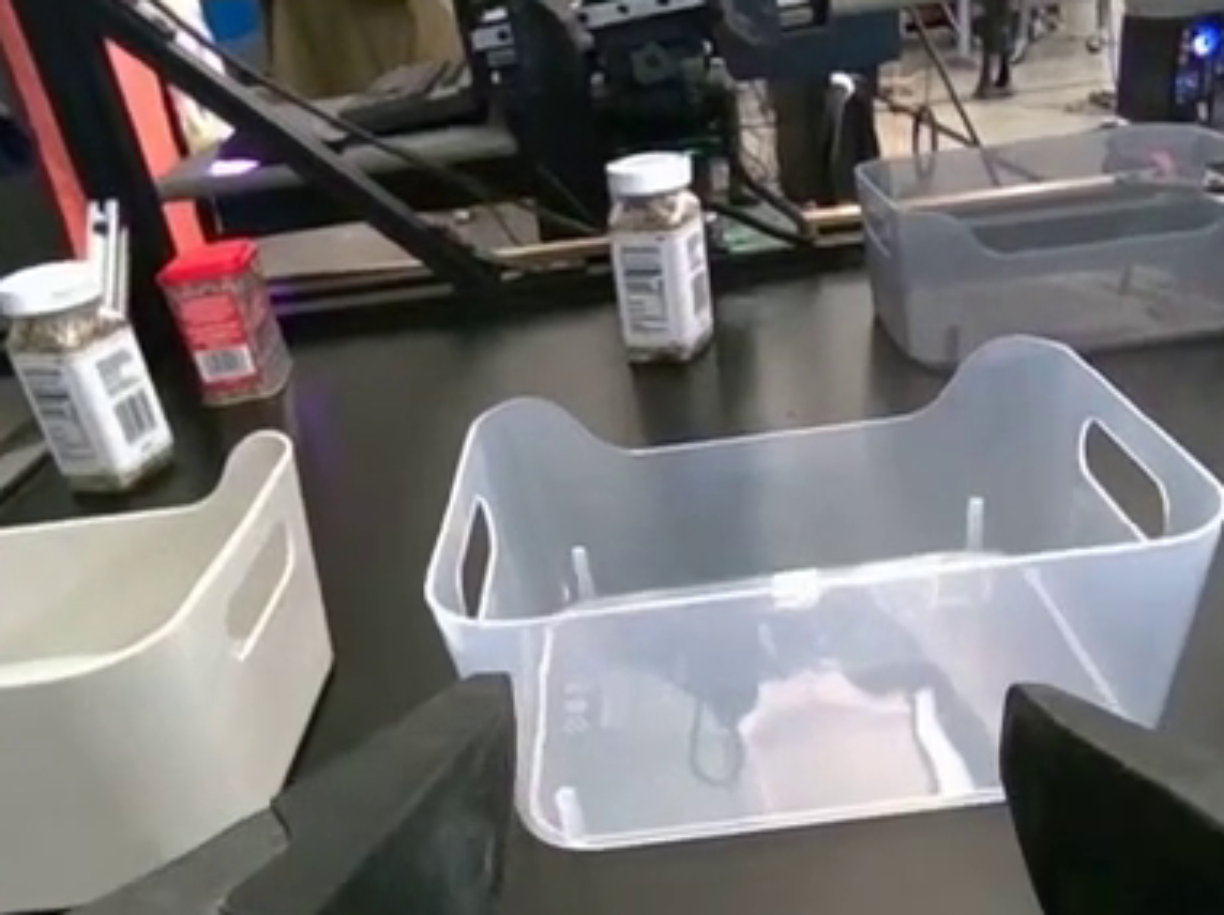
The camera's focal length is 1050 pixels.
the white-lidded spice jar at x=660, y=216 z distance from camera (inches): 21.9
the white-lidded spice jar at x=660, y=216 width estimate (inches): 2.0
the silver-lidded spice jar at x=72, y=348 estimated length (inches): 4.9
